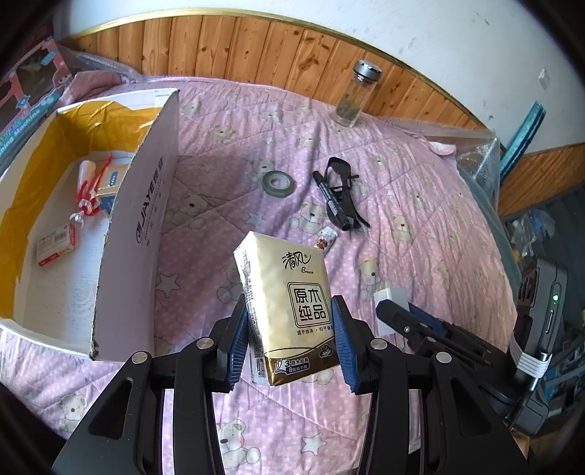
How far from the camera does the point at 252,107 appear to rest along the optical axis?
451 millimetres

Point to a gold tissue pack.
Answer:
(289, 303)

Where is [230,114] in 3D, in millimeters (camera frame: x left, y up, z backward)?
(126, 272, -414)

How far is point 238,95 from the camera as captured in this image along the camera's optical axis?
18.60 inches

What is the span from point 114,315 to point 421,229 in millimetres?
468

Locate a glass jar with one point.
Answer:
[353,97]

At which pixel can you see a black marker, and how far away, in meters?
(333, 205), 0.306 meters

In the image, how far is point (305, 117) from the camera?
48.1cm

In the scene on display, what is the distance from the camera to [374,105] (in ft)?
1.977

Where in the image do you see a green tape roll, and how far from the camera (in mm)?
(279, 182), 336 mm

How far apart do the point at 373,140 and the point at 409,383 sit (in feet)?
1.915

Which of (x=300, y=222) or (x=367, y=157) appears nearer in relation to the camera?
(x=300, y=222)

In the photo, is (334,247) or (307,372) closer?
(307,372)

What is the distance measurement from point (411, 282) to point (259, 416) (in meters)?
0.278

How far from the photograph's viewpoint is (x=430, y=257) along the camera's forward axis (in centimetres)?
35.7

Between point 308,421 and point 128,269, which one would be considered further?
point 308,421

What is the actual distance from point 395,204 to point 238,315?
39.0 centimetres

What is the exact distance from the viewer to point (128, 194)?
0.134 m

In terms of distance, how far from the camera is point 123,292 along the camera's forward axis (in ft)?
0.392

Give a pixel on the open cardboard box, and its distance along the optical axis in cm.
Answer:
[143, 227], 17.0 cm

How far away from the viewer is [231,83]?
0.508 meters

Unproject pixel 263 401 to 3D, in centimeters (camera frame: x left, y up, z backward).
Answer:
(2.6, -15.7, -18.1)
